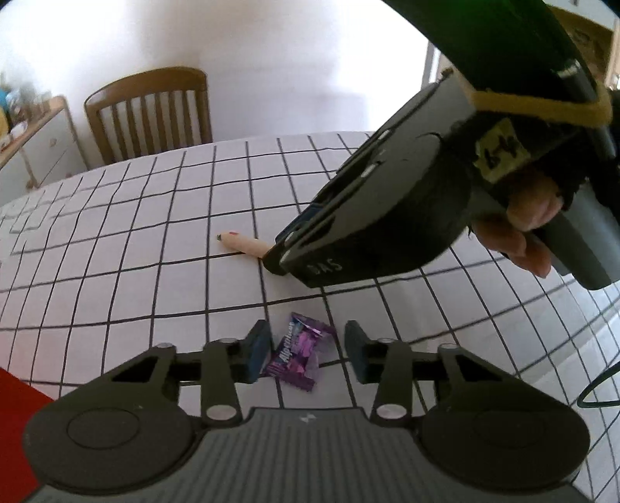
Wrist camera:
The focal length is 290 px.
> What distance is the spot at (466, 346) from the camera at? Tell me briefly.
I'd say 6.1in.
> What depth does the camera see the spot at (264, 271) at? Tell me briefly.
Its depth is about 7.5in.
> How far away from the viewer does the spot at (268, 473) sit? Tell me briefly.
About 1.6in.
